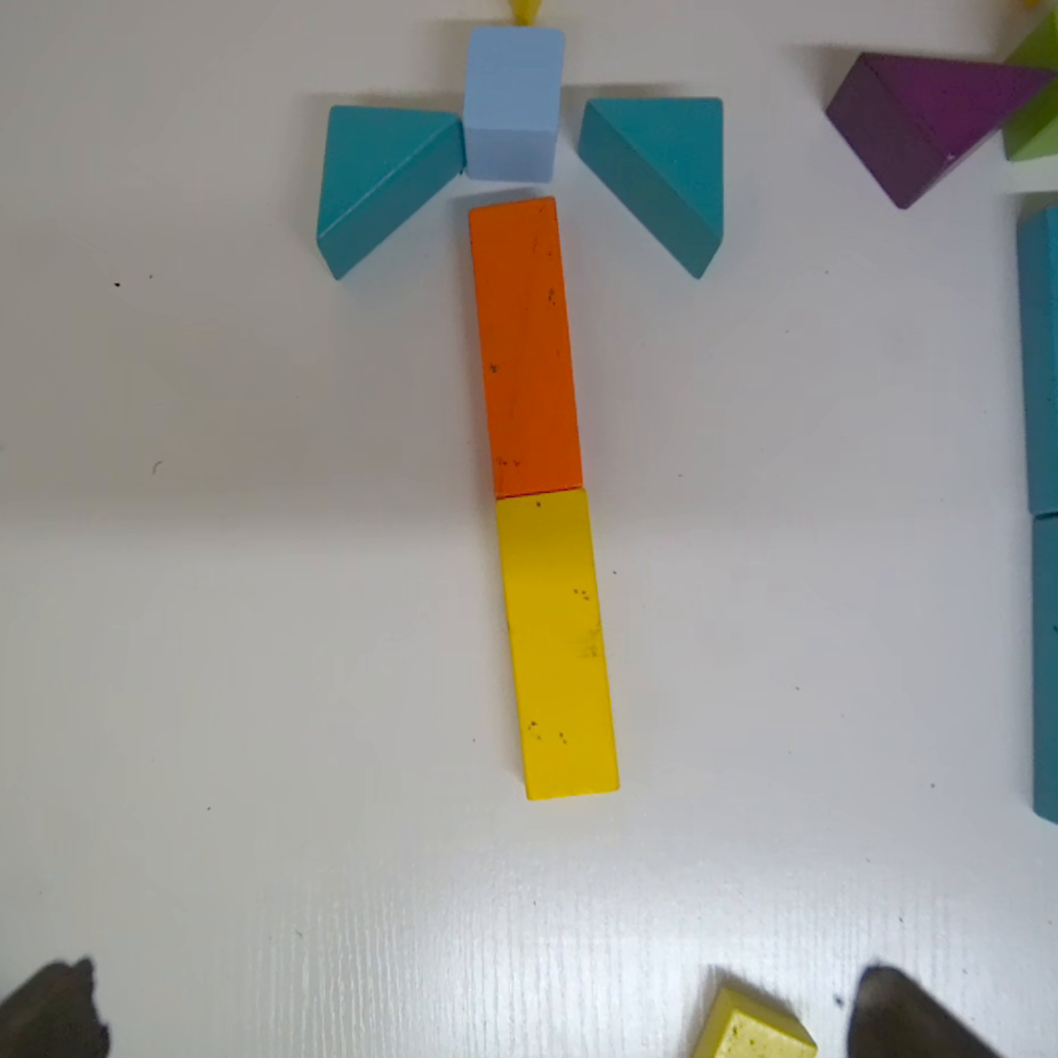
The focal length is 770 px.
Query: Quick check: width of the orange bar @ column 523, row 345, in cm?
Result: 2.8 centimetres.
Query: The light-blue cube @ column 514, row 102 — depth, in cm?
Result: 23.3 centimetres.
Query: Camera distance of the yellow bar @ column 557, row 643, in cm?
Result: 24.3 centimetres.
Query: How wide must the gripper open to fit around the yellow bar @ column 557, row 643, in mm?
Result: 30 millimetres.
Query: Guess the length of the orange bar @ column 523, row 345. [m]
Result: 0.088 metres.
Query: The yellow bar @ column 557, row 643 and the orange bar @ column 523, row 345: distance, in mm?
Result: 90 millimetres.
